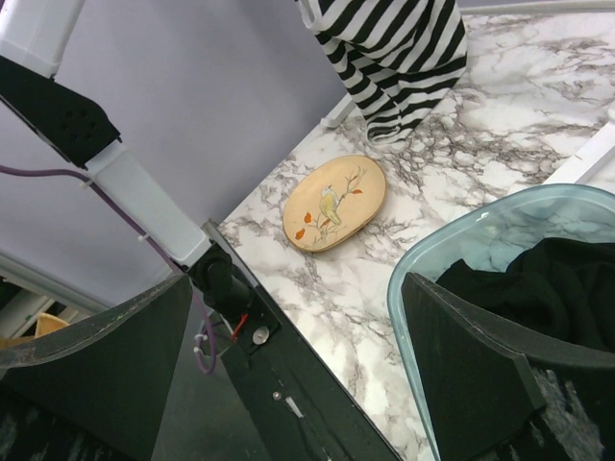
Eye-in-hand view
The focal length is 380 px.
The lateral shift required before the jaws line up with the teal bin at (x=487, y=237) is 0.203 meters right.
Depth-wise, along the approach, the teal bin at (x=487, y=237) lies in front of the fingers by 0.179 meters.
